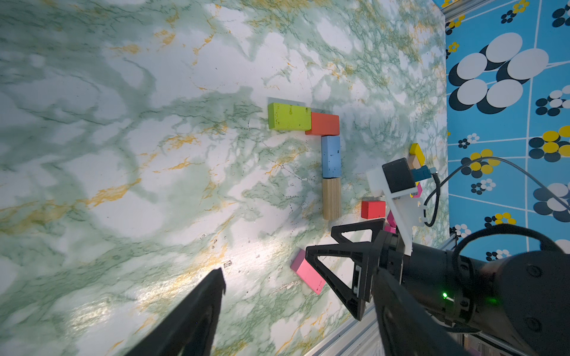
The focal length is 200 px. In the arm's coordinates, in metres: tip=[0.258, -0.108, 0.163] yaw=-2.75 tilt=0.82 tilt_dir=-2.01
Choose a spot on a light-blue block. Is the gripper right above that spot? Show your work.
Light-blue block: at (329, 141)
Going straight down, the gripper lands at: (206, 223)
Gap right in the picture ≈ 0.171 m
Gap up in the picture ≈ 0.097 m
Picture right, in the arm's axes = (cos(yaw), sin(yaw)) = (cos(-2.75), sin(-2.75)) = (-0.924, -0.382)
Picture up, in the arm's axes = (-sin(yaw), cos(yaw)) = (0.382, -0.924)
Move = gap right · picture right + gap up · picture up = 0.171 · (-0.924, -0.382) + 0.097 · (0.382, -0.924) = (-0.121, -0.155) m
New position = tip + move = (0.258, -0.108) + (-0.121, -0.155) = (0.137, -0.263) m
Distance to move = √((-0.121)² + (-0.155)²) = 0.197 m
Lined up (within 0.02 m)? 0.197 ≥ 0.02, so no
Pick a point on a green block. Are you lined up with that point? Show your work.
Green block: at (289, 117)
Going straight down, the gripper lands at: (206, 223)
Gap right in the picture ≈ 0.095 m
Gap up in the picture ≈ 0.119 m
Picture right, in the arm's axes = (cos(yaw), sin(yaw)) = (cos(-2.75), sin(-2.75)) = (-0.924, -0.382)
Picture up, in the arm's axes = (-sin(yaw), cos(yaw)) = (0.382, -0.924)
Move = gap right · picture right + gap up · picture up = 0.095 · (-0.924, -0.382) + 0.119 · (0.382, -0.924) = (-0.042, -0.146) m
New position = tip + move = (0.258, -0.108) + (-0.042, -0.146) = (0.216, -0.254) m
Distance to move = √((-0.042)² + (-0.146)²) = 0.152 m
Lined up (within 0.02 m)? 0.152 ≥ 0.02, so no
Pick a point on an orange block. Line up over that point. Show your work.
Orange block: at (325, 124)
Going straight down, the gripper lands at: (206, 223)
Gap right in the picture ≈ 0.160 m
Gap up in the picture ≈ 0.121 m
Picture right, in the arm's axes = (cos(yaw), sin(yaw)) = (cos(-2.75), sin(-2.75)) = (-0.924, -0.382)
Picture up, in the arm's axes = (-sin(yaw), cos(yaw)) = (0.382, -0.924)
Move = gap right · picture right + gap up · picture up = 0.160 · (-0.924, -0.382) + 0.121 · (0.382, -0.924) = (-0.102, -0.173) m
New position = tip + move = (0.258, -0.108) + (-0.102, -0.173) = (0.156, -0.281) m
Distance to move = √((-0.102)² + (-0.173)²) = 0.201 m
Already lined up (within 0.02 m)? 0.201 ≥ 0.02, so no
